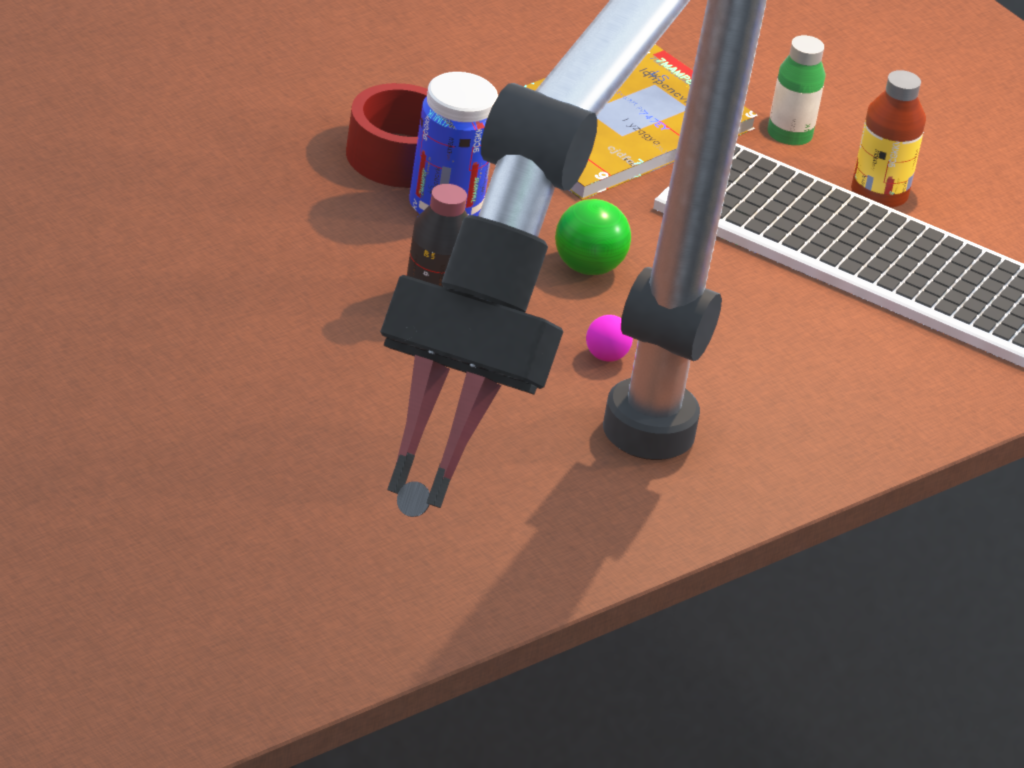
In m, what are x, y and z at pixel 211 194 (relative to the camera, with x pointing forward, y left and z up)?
(3.958, 0.266, 0.168)

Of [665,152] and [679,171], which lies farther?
[665,152]

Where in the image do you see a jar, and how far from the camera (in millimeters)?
[452,139], 3908 millimeters

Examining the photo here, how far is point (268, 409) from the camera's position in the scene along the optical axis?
3.719 metres

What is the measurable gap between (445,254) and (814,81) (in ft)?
1.560

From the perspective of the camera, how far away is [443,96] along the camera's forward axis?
390.4 centimetres

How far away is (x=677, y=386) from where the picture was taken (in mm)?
3710

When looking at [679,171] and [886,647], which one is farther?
[886,647]

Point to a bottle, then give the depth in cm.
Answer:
(890, 142), 404.1 cm

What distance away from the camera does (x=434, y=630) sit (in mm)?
3520

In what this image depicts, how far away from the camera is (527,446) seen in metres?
3.726

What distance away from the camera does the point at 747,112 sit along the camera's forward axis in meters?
4.152

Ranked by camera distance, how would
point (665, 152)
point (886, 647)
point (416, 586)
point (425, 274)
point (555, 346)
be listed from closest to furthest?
point (555, 346) → point (416, 586) → point (425, 274) → point (665, 152) → point (886, 647)

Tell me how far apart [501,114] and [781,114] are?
979 millimetres

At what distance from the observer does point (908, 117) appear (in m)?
4.033

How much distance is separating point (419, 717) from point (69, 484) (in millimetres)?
1013

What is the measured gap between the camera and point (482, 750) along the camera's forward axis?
4521 millimetres

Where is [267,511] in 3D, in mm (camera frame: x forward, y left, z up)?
(3611, 197, -103)

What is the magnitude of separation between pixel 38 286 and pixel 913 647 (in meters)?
1.297
